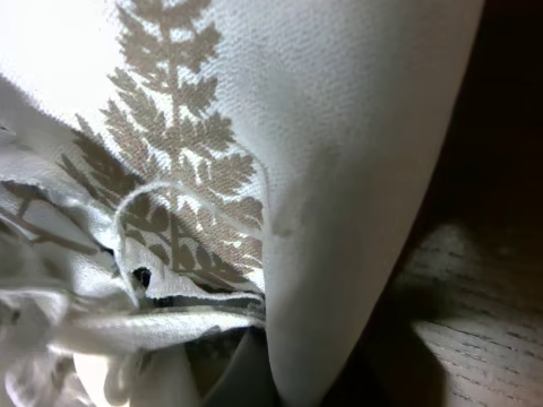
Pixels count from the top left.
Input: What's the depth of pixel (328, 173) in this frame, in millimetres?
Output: 73 millimetres.
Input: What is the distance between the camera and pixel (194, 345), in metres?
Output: 0.119 metres.
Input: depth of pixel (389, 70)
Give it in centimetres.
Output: 6.3 centimetres.
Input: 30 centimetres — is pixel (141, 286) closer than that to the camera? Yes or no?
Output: Yes.
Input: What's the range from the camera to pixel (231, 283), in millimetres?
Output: 107 millimetres.
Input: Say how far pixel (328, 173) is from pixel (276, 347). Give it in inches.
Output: 1.5 inches.
